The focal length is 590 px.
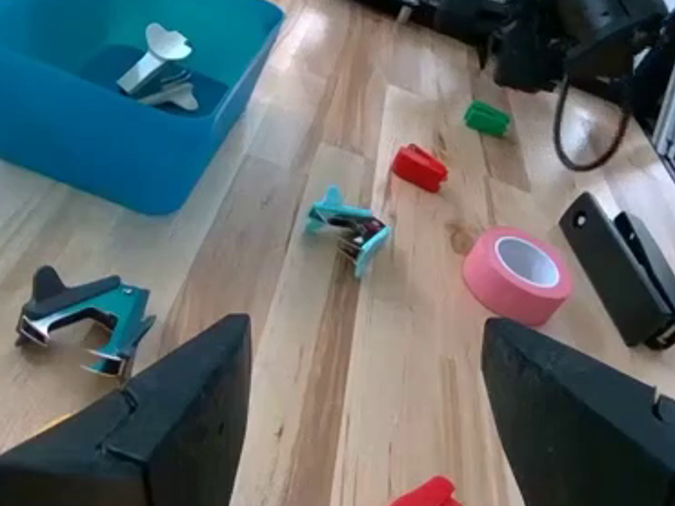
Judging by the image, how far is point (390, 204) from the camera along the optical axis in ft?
1.312

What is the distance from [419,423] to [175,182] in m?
0.167

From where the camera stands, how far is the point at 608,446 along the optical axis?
7.0 centimetres

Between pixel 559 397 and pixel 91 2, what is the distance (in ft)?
1.305

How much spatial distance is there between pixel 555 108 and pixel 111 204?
518 mm

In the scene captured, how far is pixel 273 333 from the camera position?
0.282 m

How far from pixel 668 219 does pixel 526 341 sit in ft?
1.733

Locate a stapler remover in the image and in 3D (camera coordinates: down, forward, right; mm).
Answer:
(159,66), at (-118, 369, -113)

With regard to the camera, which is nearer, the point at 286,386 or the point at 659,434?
the point at 659,434

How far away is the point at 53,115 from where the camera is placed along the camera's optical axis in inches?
10.69

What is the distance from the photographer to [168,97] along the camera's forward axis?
389 mm

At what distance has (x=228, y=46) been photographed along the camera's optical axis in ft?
1.395

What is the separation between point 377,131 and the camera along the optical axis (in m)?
0.471

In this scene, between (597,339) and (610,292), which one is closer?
(597,339)

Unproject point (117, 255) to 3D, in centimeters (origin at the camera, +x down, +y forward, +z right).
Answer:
(0.1, 28.2, -10.7)

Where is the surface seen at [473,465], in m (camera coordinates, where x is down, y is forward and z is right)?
(0.096, 0.268, 0.061)

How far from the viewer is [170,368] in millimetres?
81
